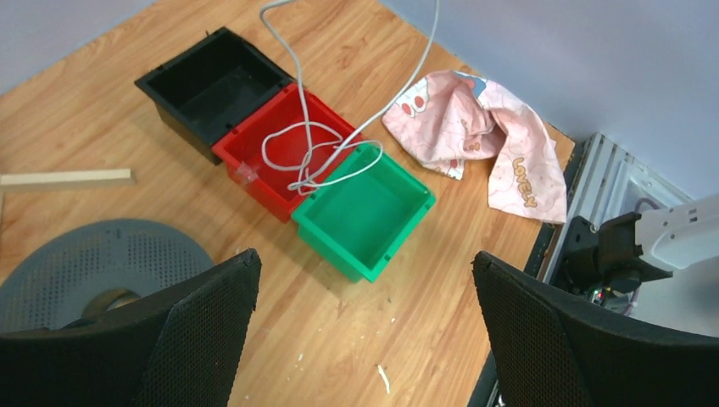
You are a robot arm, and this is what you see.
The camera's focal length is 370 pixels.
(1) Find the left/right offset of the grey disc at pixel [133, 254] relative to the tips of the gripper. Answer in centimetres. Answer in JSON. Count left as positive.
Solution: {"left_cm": 23.7}
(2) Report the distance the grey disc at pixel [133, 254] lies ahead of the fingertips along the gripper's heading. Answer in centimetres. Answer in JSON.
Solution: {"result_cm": 11.3}
